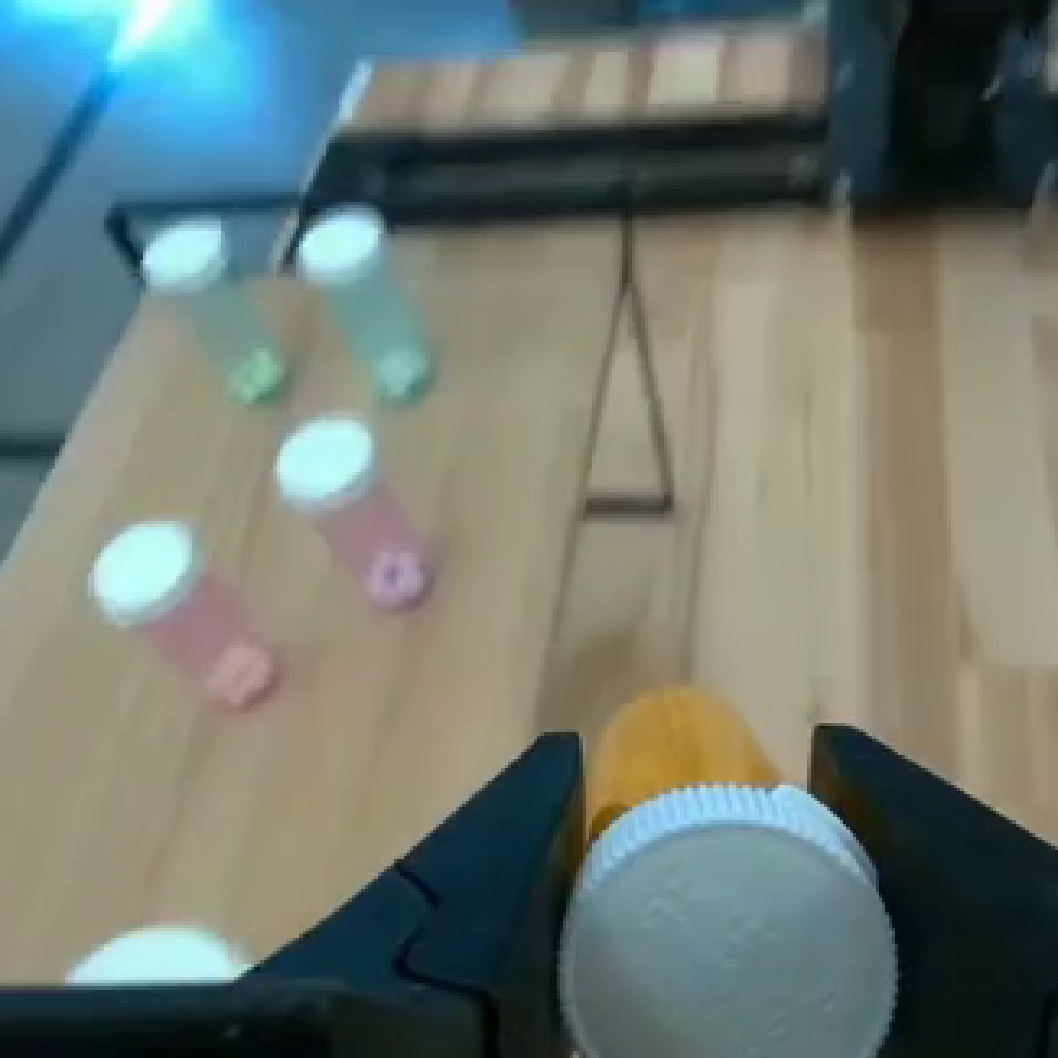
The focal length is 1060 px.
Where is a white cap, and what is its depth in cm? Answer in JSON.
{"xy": [727, 945], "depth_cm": 7.7}
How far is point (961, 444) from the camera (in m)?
0.502
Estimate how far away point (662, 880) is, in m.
0.078
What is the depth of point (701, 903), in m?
0.078
